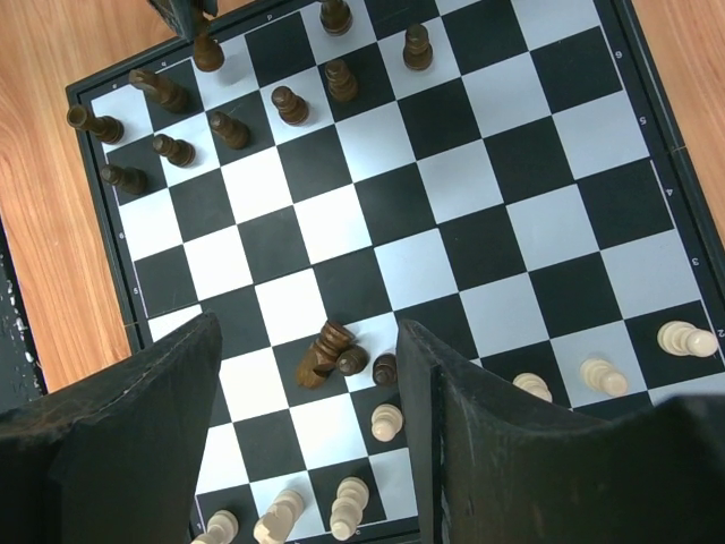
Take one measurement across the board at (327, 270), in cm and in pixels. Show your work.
Actual size ≈ 31.2 cm
Opposite edges: (132, 344), (679, 139)
Apparent size = √((679 - 132)² + (344 - 139)²) = 584 px
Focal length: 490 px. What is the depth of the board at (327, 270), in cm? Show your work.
Depth = focal length × actual size / apparent size = 490 × 31.2 / 584 = 26.2 cm
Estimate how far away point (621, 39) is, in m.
0.240
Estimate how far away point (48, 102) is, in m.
0.337
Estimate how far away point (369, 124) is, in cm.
26.5
